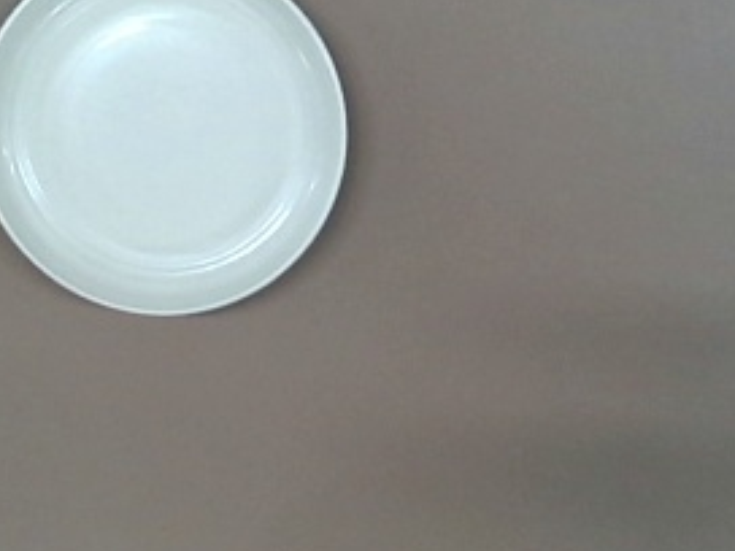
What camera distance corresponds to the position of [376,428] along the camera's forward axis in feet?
2.037

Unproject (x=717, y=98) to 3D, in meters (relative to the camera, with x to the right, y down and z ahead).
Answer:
(0.194, -0.099, 0.593)

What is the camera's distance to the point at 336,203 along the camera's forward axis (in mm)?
590

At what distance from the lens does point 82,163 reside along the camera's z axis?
571 mm

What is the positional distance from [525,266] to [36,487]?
1.038ft

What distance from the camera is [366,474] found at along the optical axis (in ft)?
2.057

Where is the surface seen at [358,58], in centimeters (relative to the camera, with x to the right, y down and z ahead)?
(-0.6, -12.0, 57.4)

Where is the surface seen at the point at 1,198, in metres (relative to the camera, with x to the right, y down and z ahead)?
(-0.199, -0.042, 0.554)

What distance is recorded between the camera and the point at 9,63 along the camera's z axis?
1.779ft

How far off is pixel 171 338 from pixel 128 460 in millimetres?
80

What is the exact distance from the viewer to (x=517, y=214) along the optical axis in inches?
23.59

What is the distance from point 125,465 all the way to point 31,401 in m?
0.068

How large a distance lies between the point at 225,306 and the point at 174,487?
0.116 meters

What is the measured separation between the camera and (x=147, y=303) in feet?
1.896

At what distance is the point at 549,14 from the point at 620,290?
16.2 centimetres

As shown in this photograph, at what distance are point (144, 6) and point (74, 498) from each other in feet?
0.955

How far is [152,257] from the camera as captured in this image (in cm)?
58.4

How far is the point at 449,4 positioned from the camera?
1.874 ft
